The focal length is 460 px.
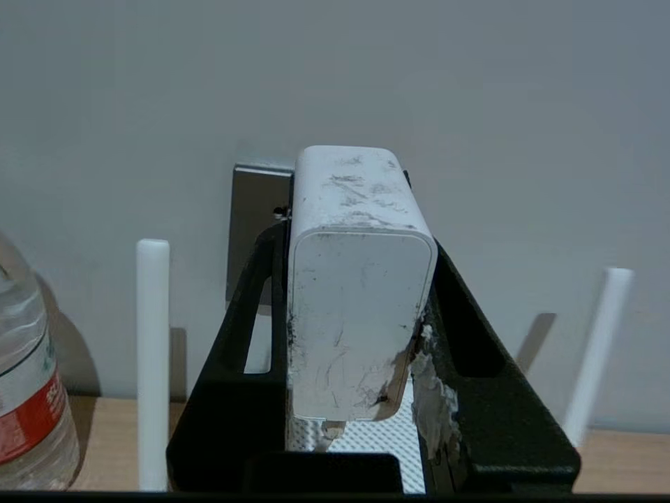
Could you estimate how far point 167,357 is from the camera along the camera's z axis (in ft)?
0.671

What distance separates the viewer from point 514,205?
27.6cm

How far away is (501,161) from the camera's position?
0.264 meters

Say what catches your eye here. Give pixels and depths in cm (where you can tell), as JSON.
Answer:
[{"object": "wall socket", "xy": [256, 224]}, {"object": "adapter", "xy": [356, 300], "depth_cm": 9.4}]

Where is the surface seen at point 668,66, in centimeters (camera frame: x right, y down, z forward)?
(17.7, -9.9, 25.4)

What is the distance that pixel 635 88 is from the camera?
257 millimetres

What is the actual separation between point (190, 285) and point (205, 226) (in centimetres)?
4.2

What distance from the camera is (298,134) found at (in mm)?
248

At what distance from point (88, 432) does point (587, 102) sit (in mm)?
369

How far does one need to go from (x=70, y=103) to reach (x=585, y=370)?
316 mm

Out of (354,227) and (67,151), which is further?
(67,151)

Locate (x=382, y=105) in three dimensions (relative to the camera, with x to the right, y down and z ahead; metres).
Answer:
(0.025, -0.078, 0.246)

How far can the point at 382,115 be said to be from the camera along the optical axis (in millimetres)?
249

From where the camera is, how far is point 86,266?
0.870 ft

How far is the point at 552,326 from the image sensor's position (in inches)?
12.57

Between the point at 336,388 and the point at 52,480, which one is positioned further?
the point at 52,480

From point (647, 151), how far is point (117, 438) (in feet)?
1.231
